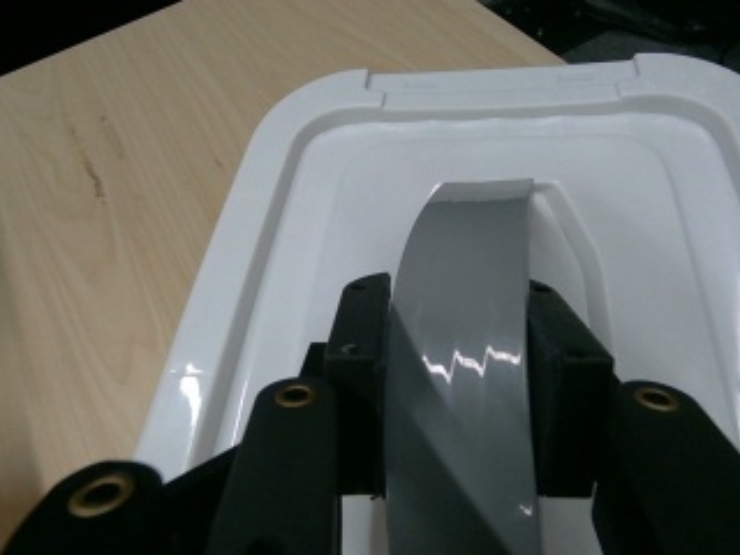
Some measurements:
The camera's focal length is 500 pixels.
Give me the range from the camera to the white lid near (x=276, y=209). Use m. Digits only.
0.156
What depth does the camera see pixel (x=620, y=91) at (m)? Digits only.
0.162
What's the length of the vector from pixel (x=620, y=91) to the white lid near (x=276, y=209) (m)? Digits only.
0.119
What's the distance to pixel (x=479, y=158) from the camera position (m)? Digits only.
0.166
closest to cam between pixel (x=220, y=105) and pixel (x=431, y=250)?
pixel (x=431, y=250)
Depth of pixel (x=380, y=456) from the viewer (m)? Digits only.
0.077
